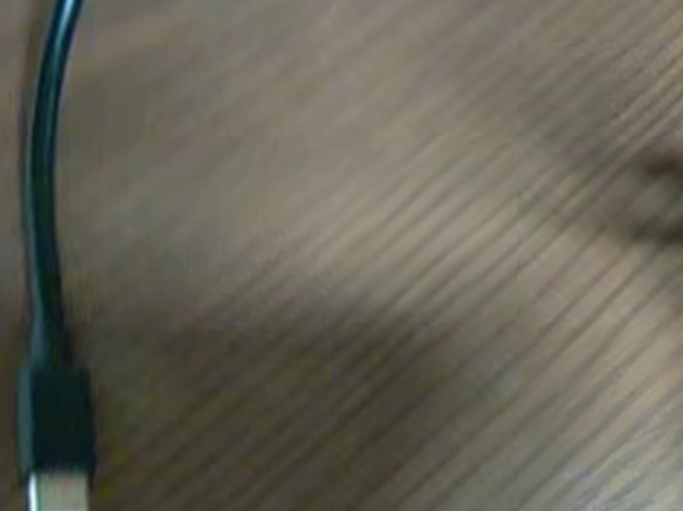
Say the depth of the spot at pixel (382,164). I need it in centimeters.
about 17.9 cm
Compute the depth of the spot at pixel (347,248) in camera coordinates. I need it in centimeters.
about 17.3 cm
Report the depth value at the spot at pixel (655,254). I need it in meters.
about 0.175 m
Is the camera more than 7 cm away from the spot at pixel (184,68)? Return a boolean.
true
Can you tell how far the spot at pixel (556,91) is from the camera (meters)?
about 0.185 m
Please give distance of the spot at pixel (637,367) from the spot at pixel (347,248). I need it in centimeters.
about 5.8 cm
